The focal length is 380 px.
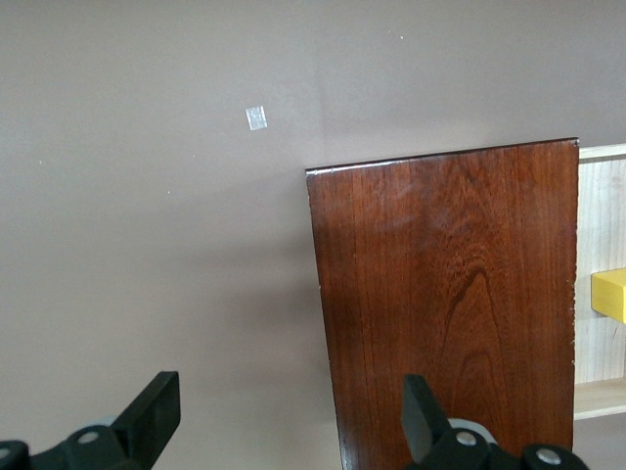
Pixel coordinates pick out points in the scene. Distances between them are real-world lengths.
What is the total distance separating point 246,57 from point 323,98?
0.118 m

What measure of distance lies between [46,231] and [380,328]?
1.653 feet

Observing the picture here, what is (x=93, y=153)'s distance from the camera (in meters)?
0.534

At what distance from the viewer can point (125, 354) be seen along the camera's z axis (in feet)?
1.955

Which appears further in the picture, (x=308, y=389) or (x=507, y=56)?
(x=308, y=389)

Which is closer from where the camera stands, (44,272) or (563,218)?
(563,218)

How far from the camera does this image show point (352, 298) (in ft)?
1.206

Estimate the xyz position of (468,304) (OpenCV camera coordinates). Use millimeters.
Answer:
(151, 64, 375)

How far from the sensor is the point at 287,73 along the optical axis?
52.2 cm

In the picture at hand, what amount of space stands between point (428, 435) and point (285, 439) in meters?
0.597

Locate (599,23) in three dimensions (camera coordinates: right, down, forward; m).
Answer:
(0.392, -0.300, 0.523)

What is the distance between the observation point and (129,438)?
0.375ft

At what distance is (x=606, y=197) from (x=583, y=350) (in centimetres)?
20.2

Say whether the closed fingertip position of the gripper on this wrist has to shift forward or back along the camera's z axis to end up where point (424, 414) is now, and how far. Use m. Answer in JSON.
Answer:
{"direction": "back", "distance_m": 0.048}

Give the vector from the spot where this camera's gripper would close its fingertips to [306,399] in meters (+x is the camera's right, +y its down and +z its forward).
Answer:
(-0.005, 0.202, 0.457)

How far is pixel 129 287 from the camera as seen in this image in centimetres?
57.5

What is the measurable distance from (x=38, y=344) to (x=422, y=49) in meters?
0.724

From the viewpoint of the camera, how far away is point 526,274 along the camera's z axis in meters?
0.371

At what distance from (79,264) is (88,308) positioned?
0.070 meters

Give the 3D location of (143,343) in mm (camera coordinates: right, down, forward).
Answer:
(-272, 163, 593)

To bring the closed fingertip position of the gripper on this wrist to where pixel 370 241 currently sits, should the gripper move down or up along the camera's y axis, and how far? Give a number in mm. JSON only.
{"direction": "up", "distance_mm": 60}

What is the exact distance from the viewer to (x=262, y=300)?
585mm

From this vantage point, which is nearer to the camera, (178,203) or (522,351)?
(522,351)

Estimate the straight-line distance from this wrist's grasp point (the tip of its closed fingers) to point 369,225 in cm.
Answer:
21.3

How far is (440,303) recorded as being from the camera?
0.373m

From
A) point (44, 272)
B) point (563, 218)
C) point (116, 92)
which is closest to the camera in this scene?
point (563, 218)

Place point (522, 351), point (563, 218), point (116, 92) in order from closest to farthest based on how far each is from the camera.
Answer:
1. point (563, 218)
2. point (522, 351)
3. point (116, 92)
